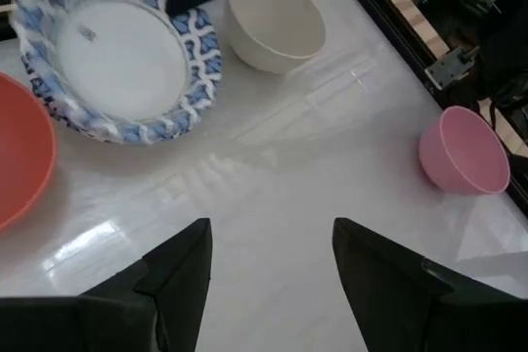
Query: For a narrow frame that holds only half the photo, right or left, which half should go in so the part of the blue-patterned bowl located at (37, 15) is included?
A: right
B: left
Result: B: left
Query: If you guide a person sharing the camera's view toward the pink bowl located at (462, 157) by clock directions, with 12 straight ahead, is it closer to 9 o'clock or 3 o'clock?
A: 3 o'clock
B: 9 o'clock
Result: A: 3 o'clock
